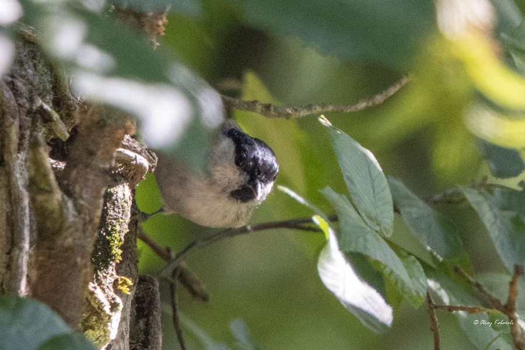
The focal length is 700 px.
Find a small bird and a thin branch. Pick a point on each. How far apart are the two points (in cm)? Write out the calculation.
Small bird: at (220, 180), depth ≈ 30.3 cm
Thin branch: at (310, 108), depth ≈ 22.6 cm
Offset across the image ≈ 4.1 cm
Depth offset = 30.3 − 22.6 = 7.7 cm
Distance = √(offset across the image² + depth offset²) = √(4.1² + 7.7²) = 8.7 cm
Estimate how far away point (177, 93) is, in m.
0.130
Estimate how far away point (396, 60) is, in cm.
13.1
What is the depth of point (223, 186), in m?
0.303
